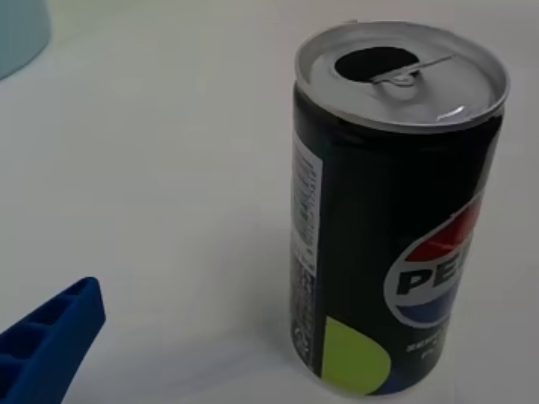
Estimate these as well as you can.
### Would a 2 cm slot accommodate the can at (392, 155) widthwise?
No

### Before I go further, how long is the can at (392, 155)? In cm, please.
around 11.2 cm

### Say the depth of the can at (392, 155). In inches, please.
Roughly 5.1 in from the viewpoint.

